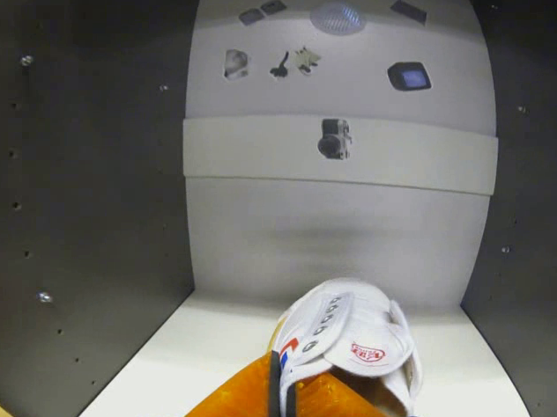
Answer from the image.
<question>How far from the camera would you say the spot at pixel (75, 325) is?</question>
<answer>approx. 14.4 cm</answer>
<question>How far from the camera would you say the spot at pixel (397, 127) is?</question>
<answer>approx. 26.7 cm</answer>
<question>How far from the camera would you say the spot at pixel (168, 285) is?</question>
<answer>approx. 27.7 cm</answer>
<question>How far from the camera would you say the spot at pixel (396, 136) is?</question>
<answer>approx. 26.9 cm</answer>
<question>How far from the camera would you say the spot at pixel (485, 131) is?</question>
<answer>approx. 24.7 cm</answer>
